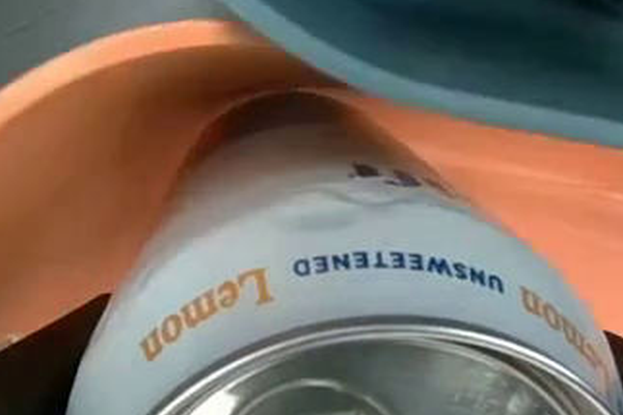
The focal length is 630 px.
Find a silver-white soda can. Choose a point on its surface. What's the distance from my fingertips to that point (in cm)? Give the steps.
Where the fingertips would meet: pixel (318, 329), depth ≈ 11.0 cm
Silver-white soda can: pixel (346, 398), depth ≈ 6.1 cm
Ahead = object depth − fingertip depth = 6.1 − 11.0 = -4.9 cm
Right of the fingertips ≈ -0.2 cm
Down from the fingertips ≈ -0.2 cm
Total distance = √(ahead² + right² + down²) = √((-4.9)² + (-0.2)² + (-0.2)²) = 4.9 cm
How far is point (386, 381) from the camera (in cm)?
6.1
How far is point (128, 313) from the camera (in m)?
0.07
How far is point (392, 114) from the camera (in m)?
0.15
